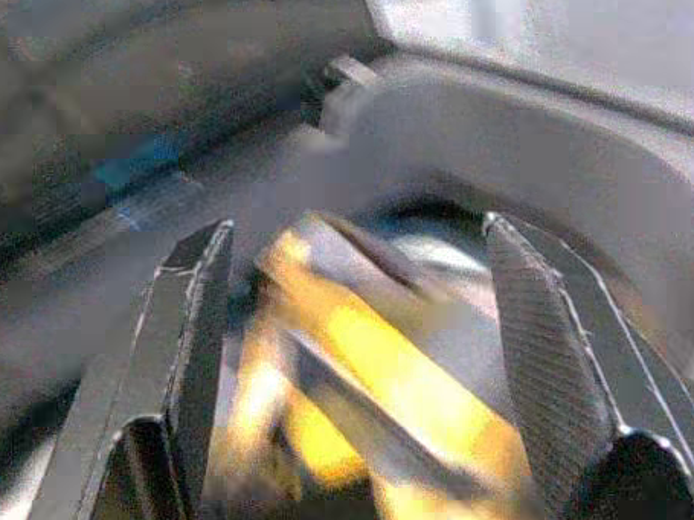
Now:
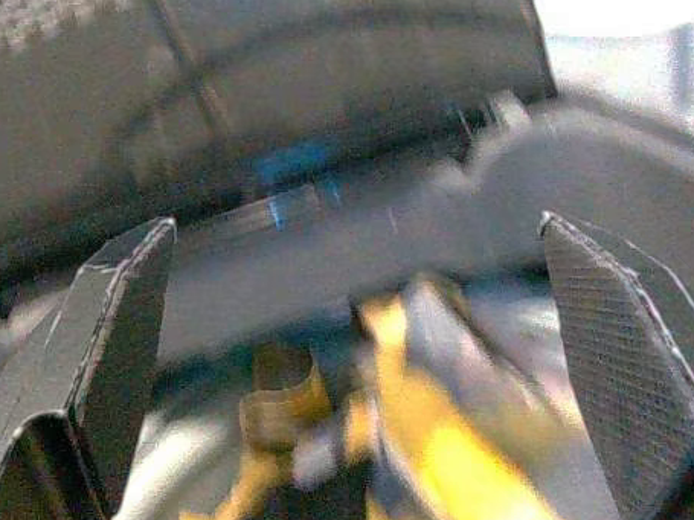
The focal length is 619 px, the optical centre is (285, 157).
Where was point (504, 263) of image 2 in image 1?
[376, 207]
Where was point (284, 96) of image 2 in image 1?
[140, 89]
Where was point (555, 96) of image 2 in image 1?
[390, 53]
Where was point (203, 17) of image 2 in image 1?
[42, 18]
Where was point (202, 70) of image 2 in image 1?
[50, 74]
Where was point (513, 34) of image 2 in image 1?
out of view
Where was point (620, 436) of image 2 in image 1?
on the gripper
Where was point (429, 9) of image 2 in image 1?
out of view
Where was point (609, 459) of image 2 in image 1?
on the gripper
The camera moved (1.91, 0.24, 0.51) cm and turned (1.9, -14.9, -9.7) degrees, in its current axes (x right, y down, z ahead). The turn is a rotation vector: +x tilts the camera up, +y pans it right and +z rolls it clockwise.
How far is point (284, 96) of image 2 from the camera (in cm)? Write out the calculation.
In image 1: (140, 89)
Lens distortion: small
With the camera's turn undone = (140, 89) rotated by (-1.9, 14.9, 9.7) degrees = (314, 102)
Parallax in x = 314 - 284 = 30 px
Pixels from centre = 314 - 285 = 29 px
Depth = (focal length × move right - pixels from centre × move ahead) / parallax = (619 × 1.91 - 29 × 0.51) / 30 = (1182.29 - 14.79) / 30 = 1167.5 / 30 = 38.9 cm
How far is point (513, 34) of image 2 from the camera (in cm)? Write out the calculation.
In image 1: out of view, so can't triangulate
Depth ≈ 39.5 cm
